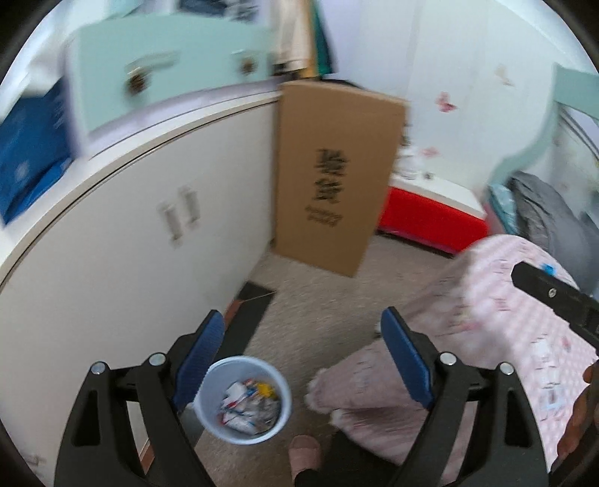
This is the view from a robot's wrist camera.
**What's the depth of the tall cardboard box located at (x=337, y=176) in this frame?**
0.799 m.

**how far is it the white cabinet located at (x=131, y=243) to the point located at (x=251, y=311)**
0.663 m.

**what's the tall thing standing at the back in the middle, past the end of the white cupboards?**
it's a big cardboard box with dark writing on the front.

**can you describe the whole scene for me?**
it's a bedroom seen from above a gripper, with white cabinets along the left and a bed with a pink patterned cover on the right. a tall carton stands at the back near a red and white piece, and a small round bin with some trash in it sits on the floor between the gripper's fingers.

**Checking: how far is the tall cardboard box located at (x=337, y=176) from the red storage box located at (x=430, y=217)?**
0.671 m.

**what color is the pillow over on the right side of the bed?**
the pillow is gray.

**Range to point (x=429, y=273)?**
1.171 m.

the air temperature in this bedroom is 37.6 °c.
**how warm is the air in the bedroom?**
37.6 °c

